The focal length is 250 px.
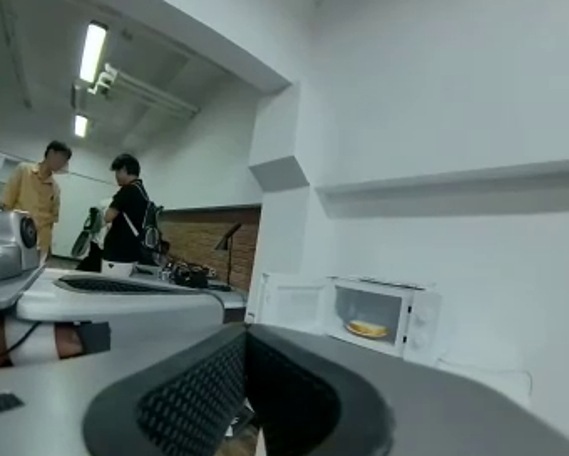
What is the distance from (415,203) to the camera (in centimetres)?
120.2

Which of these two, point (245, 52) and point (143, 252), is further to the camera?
point (143, 252)

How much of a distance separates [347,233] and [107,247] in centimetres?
169.7

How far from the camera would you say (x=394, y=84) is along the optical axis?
118.5 cm

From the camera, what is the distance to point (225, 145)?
244.3cm

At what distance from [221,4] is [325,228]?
4.823 ft

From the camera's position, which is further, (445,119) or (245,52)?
(245,52)

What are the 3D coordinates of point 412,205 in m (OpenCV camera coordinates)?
(0.643, -0.105, 1.213)

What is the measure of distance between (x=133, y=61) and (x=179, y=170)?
166.3cm

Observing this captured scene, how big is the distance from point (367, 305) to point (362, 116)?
3.250ft

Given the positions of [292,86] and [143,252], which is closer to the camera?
[292,86]

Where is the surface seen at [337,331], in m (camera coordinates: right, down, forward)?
(0.224, 0.431, 1.033)

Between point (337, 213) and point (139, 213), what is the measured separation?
142.9cm

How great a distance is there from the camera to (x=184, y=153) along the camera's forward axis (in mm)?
3179

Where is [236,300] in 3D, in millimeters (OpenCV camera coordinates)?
(-324, 509, 1714)

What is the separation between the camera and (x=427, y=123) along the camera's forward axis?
3.433 feet

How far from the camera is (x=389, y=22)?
1.226m

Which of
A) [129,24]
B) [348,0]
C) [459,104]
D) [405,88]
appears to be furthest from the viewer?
[129,24]

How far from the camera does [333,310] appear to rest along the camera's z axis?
3.491 ft

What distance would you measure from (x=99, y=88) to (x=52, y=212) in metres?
1.977

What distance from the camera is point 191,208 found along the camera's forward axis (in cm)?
270.4

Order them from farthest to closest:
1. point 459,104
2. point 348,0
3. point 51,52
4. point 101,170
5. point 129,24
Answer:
point 101,170 → point 51,52 → point 129,24 → point 348,0 → point 459,104

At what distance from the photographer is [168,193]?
3.334 m
